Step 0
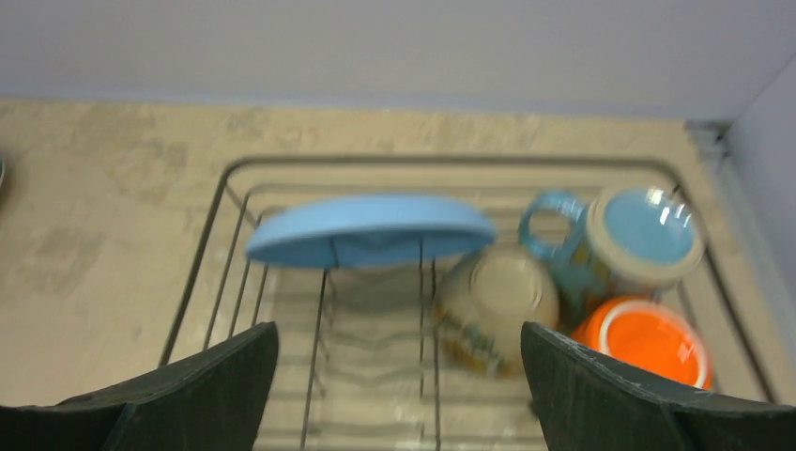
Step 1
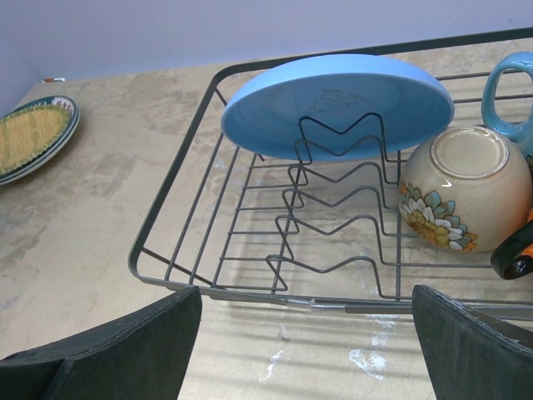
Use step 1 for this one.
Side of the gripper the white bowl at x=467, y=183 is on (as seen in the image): right
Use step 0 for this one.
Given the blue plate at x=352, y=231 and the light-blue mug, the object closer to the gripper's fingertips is the blue plate.
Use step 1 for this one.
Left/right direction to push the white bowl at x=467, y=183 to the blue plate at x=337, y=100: left.
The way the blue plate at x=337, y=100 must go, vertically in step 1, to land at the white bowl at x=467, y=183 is down.
